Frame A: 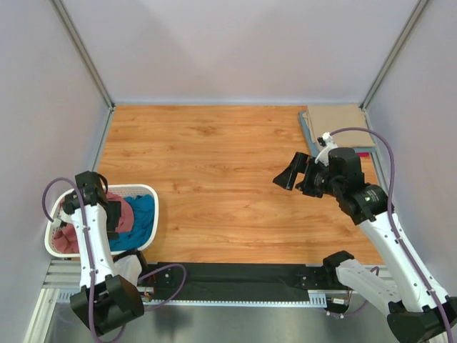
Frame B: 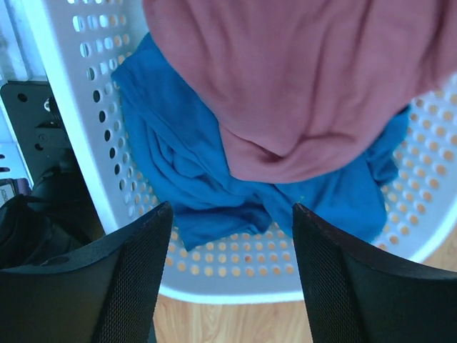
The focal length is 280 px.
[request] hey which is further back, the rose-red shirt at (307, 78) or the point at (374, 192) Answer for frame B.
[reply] point at (374, 192)
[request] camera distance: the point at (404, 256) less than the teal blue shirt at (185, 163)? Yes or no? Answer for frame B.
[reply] No
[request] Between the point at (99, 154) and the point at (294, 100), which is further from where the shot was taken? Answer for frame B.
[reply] point at (294, 100)
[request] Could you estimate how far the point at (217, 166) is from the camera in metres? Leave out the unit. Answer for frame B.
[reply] 0.196
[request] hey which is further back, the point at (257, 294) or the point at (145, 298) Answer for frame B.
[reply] point at (257, 294)
